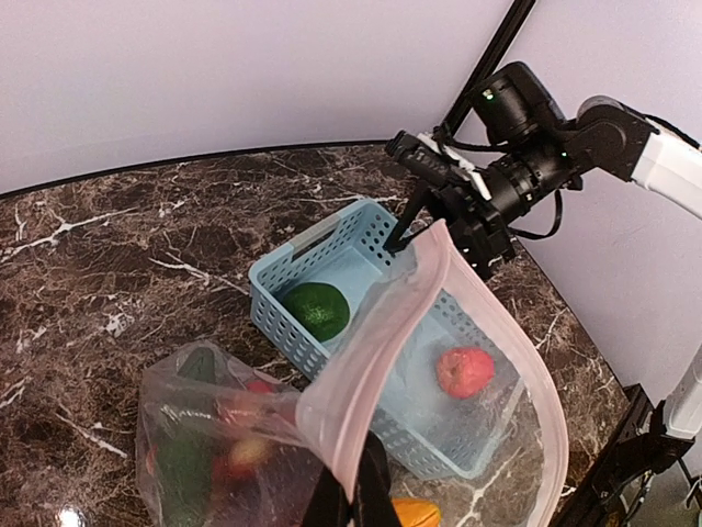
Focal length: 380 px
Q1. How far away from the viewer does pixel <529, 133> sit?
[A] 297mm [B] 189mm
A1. A

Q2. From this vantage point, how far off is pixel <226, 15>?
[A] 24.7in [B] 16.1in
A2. B

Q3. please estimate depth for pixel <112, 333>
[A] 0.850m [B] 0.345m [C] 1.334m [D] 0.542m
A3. B

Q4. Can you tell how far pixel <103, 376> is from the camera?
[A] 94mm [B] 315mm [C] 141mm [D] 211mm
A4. B

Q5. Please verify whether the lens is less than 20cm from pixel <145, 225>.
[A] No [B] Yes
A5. A

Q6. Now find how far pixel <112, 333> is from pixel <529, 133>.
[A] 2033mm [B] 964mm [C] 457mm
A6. C

